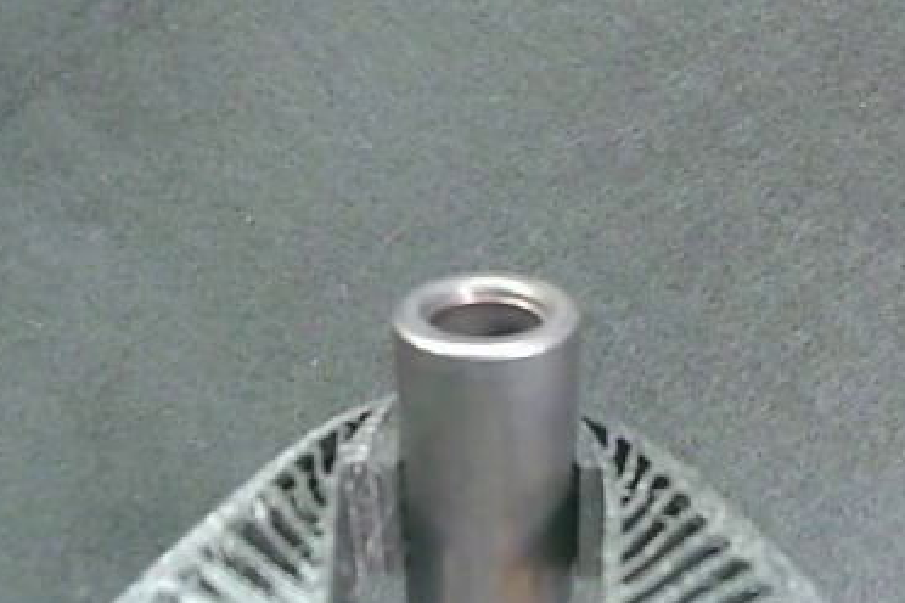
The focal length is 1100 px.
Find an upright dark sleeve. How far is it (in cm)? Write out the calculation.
Pixel: (485, 487)
Edges: (400, 460), (575, 460)
Size in the image = 575 - 400 = 175 px
Actual size ~ 1.9 cm
Depth = focal length * actual size / size in the image = 1100 * 1.9 / 175 = 11.9 cm
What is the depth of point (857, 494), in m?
0.21
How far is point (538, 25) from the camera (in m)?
0.24
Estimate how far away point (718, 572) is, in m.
0.10
